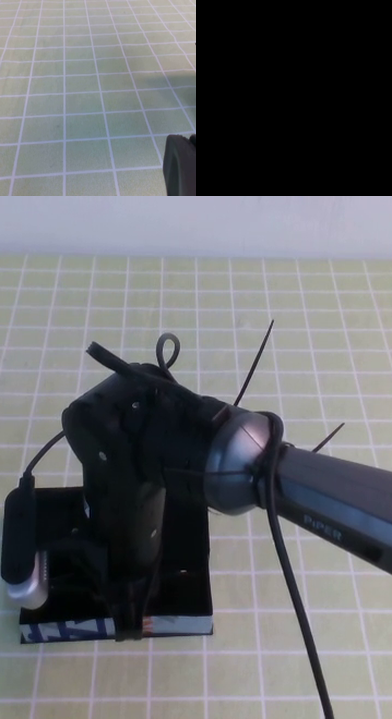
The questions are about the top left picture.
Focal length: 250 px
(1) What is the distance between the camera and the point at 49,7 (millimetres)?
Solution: 517 millimetres
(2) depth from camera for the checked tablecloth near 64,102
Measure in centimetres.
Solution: 30.7 centimetres
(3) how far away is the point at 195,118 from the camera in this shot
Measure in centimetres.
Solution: 28.9 centimetres
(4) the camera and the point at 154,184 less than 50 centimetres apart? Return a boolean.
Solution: True
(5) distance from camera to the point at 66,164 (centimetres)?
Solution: 24.3 centimetres
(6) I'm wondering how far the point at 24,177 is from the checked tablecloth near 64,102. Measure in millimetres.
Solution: 106 millimetres
